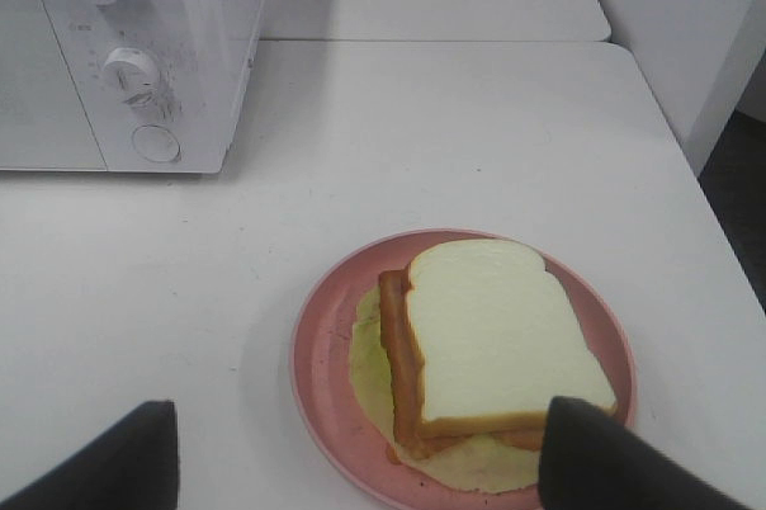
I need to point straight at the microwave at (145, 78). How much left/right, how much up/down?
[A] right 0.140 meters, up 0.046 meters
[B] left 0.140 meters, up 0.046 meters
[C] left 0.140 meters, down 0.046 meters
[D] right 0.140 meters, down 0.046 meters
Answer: B
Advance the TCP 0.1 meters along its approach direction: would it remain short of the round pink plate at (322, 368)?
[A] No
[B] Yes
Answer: B
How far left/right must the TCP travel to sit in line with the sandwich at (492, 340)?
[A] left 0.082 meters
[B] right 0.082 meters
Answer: B
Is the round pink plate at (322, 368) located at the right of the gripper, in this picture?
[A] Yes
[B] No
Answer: B
